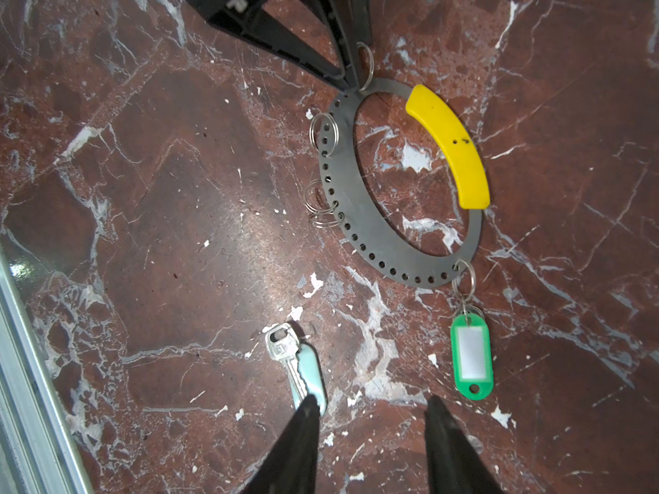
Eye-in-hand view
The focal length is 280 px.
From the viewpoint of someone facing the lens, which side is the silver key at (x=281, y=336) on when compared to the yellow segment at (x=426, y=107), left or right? right
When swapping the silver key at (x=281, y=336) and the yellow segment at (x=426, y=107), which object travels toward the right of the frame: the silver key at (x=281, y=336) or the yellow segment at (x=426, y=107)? the silver key
